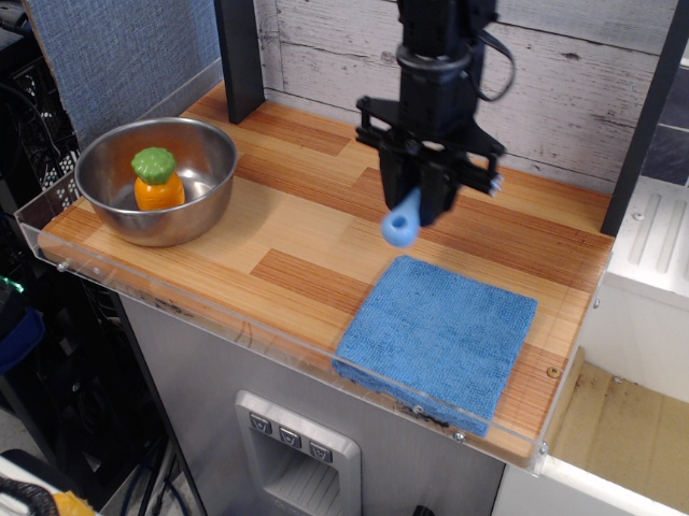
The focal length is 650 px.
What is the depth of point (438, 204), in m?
0.397
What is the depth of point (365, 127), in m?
0.420
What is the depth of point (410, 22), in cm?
34.5
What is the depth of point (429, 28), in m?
0.342
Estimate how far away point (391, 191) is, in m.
0.417
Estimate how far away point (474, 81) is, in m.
0.383
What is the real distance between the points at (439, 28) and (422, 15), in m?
0.011
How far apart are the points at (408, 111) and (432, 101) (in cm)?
1.9
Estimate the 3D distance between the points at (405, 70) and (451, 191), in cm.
8.7
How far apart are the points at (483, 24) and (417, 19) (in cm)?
3.8
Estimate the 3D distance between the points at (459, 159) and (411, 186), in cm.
5.2
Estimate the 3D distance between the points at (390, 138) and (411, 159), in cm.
1.9
